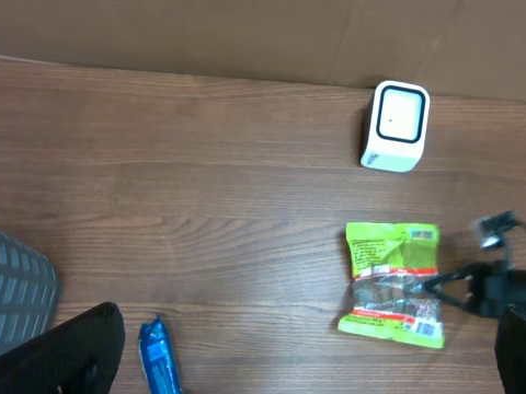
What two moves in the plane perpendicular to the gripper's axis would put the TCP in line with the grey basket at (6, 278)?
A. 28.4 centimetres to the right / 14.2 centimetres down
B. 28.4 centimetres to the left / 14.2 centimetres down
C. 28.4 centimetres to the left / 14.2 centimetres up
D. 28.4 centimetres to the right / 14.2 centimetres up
B
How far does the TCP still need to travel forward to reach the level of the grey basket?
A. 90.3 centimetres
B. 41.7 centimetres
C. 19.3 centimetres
C
